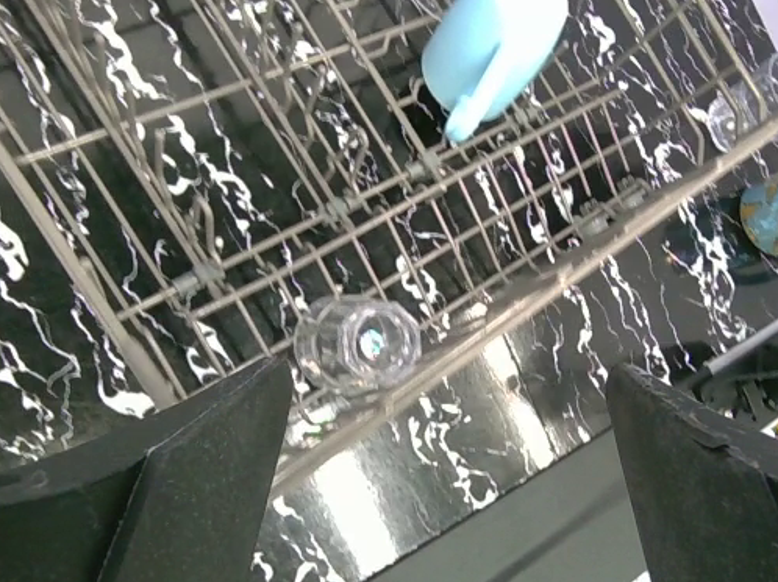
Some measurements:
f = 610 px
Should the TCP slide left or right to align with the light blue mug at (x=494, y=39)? I'm going with right.
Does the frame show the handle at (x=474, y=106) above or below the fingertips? In the frame, the handle at (x=474, y=106) is above the fingertips.
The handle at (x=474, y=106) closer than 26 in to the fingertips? yes
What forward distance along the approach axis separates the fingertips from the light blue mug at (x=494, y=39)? Roughly 0.315 m.
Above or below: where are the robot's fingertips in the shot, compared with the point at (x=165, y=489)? In the shot, the robot's fingertips are above the point at (x=165, y=489).
